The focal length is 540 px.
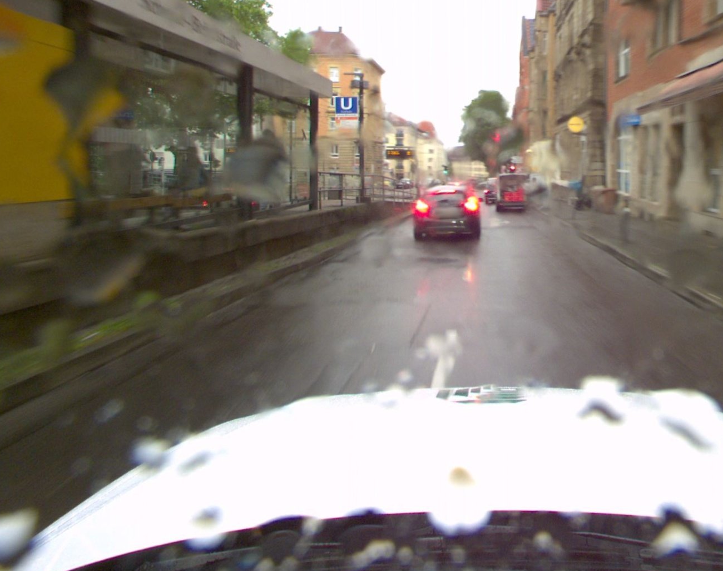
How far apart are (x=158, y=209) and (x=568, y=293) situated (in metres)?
5.45

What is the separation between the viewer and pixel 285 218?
10.7 meters

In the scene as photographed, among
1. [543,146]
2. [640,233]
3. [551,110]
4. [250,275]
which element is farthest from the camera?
[551,110]

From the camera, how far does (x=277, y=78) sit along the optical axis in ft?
31.4

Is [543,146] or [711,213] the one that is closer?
[711,213]

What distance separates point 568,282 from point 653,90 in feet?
32.7

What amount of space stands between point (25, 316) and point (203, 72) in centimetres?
405

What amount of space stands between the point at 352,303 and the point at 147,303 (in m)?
2.29

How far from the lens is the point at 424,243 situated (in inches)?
537

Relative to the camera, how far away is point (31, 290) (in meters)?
5.15

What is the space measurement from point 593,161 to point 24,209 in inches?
928

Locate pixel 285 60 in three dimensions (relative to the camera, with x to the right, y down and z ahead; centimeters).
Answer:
(-136, -405, 982)

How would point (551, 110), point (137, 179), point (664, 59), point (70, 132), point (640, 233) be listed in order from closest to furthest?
point (70, 132) < point (137, 179) < point (640, 233) < point (664, 59) < point (551, 110)

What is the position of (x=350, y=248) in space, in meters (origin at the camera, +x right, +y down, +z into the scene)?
(-0.17, -0.89, 13.25)

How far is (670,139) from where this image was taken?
42.9ft

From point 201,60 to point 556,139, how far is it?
33735 millimetres

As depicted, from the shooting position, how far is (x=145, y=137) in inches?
267

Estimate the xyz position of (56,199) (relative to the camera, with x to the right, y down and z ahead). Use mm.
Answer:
(-2655, -824, 5470)

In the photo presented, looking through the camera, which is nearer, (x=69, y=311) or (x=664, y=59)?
(x=69, y=311)

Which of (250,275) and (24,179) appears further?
(250,275)

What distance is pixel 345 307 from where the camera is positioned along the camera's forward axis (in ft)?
23.6

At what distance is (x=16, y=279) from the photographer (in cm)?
500

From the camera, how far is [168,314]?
21.8ft
